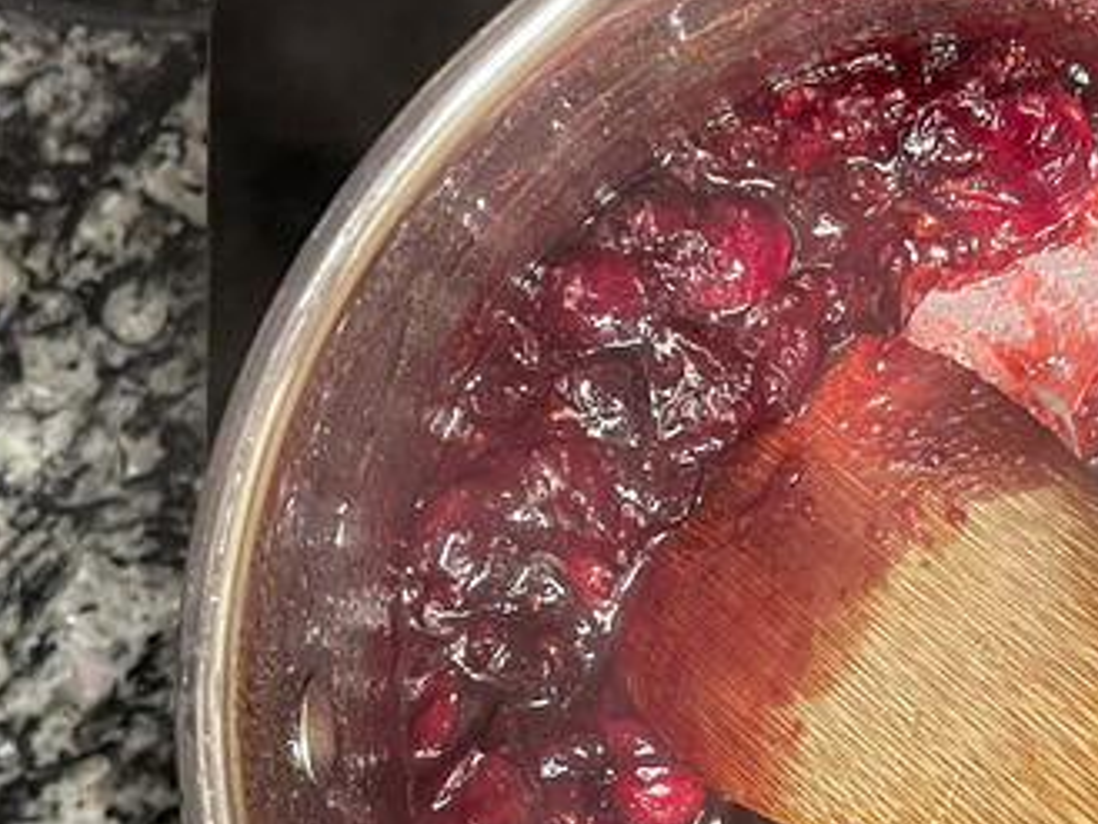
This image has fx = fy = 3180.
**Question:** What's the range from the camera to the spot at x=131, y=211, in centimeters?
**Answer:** roughly 41.1 cm

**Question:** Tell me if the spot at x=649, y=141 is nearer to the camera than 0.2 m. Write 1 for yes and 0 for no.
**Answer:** 0

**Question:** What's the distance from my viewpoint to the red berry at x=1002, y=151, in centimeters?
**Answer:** roughly 35.9 cm

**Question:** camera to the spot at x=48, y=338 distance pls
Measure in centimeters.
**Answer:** roughly 41.0 cm

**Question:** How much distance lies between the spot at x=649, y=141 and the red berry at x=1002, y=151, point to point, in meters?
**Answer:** roughly 0.040 m

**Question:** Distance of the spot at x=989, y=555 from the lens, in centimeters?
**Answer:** roughly 34.7 cm

